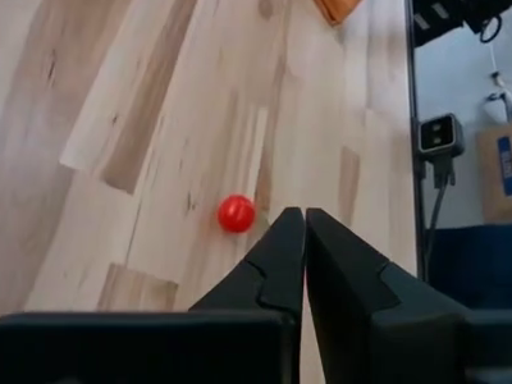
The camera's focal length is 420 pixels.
The span of the small red ball from edge to edge is 1.0 in.
